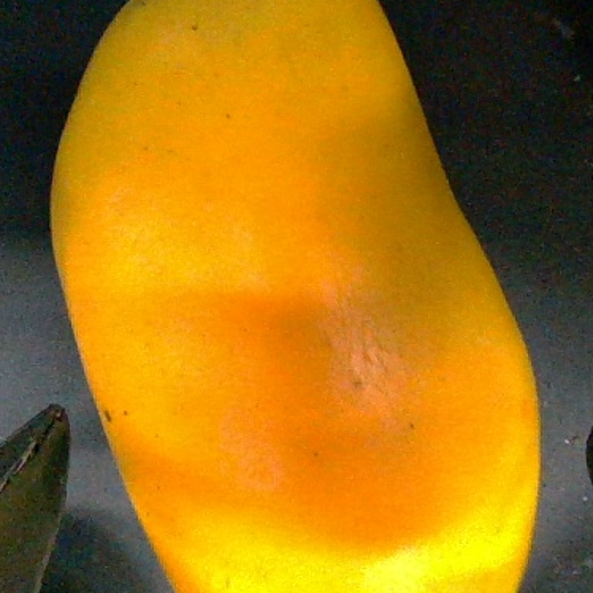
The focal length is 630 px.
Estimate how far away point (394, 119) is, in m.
0.083
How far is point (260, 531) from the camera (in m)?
0.076
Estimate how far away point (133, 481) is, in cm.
8.5
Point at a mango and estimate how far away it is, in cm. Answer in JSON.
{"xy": [290, 300], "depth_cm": 7.5}
